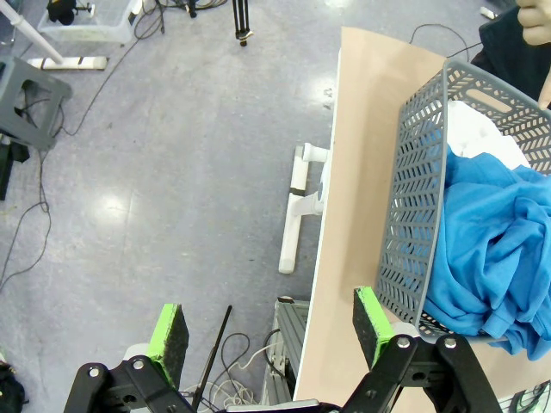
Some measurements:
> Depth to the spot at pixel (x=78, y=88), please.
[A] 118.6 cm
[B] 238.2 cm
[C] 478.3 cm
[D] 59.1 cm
A
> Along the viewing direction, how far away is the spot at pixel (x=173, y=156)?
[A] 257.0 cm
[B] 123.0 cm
B
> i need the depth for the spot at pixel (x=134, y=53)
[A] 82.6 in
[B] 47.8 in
B
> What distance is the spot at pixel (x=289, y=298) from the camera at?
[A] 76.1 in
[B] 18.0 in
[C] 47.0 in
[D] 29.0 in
C
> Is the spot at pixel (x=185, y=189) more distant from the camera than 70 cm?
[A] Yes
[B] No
A
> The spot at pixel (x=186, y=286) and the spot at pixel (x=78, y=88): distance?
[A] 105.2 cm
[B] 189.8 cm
A
